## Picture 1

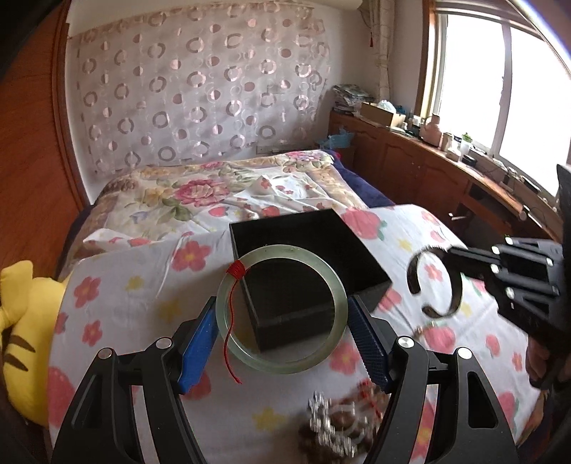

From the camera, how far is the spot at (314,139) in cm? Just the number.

205.7

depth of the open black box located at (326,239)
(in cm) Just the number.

27.4

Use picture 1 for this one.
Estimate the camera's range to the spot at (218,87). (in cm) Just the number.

143.4

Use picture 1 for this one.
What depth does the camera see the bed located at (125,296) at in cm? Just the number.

21.1

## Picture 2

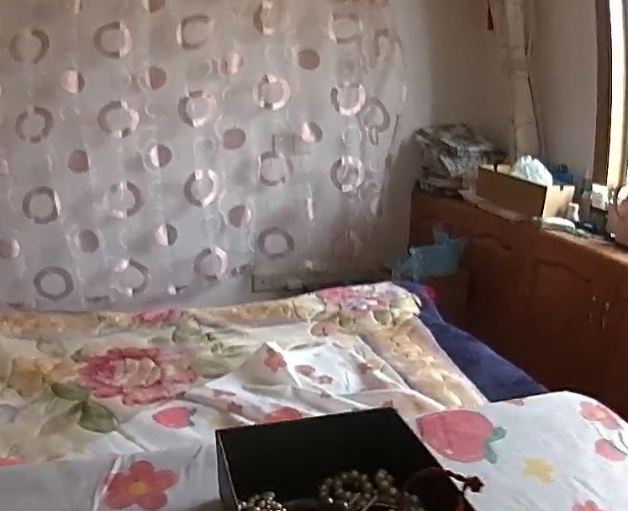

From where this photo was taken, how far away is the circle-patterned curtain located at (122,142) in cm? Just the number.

189.5

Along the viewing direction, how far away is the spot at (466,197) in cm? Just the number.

209.0

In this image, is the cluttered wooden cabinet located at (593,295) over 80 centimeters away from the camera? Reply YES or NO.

YES

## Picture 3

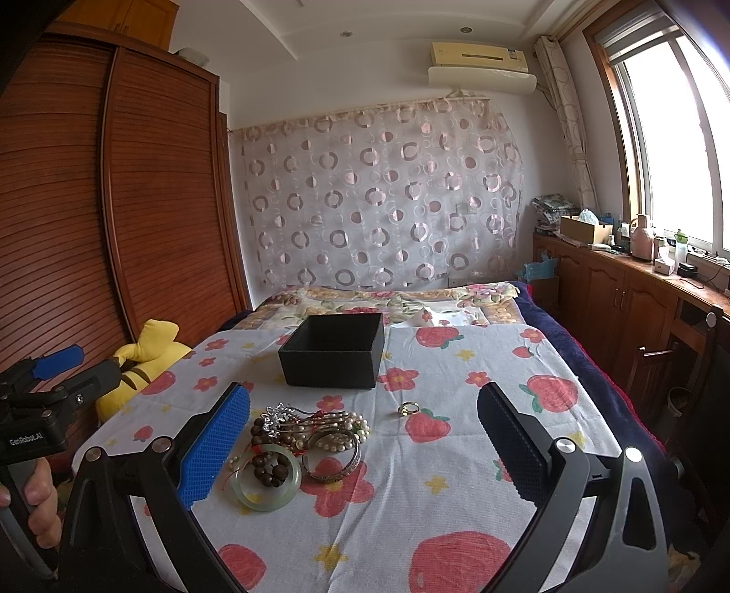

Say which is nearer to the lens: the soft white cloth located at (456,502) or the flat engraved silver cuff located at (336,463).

soft white cloth

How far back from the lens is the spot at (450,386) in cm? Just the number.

34.0

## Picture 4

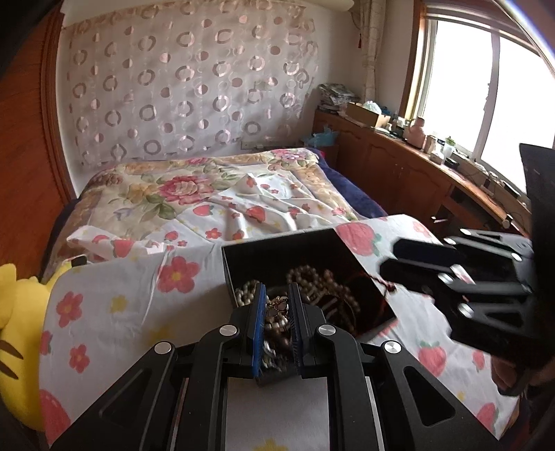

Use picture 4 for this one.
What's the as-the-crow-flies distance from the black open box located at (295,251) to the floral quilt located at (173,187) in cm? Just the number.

85.6

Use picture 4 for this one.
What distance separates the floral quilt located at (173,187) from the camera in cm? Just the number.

88.8

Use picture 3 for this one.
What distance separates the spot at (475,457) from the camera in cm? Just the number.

22.8

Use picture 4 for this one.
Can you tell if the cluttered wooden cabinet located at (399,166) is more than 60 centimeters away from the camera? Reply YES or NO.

YES

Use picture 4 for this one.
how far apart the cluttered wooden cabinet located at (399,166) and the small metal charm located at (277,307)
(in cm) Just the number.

147.4

